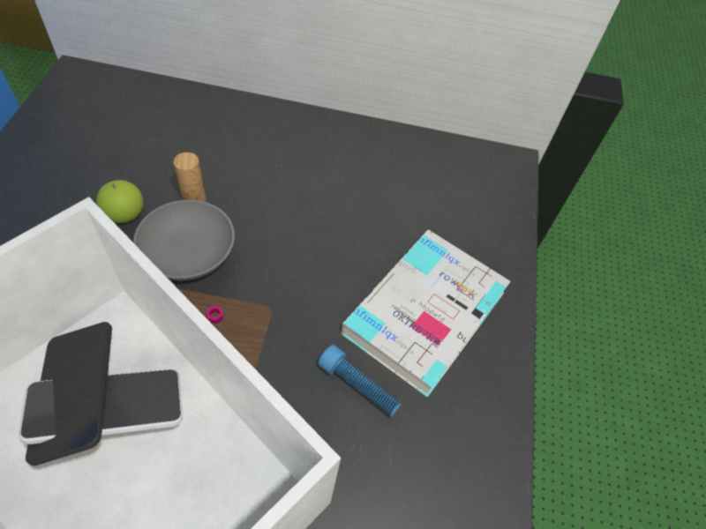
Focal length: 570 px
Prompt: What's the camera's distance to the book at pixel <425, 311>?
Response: 73.0 cm

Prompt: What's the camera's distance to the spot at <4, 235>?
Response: 77.7 cm

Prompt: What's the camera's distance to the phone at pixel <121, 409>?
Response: 59.8 cm

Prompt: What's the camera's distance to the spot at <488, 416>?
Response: 69.0 cm

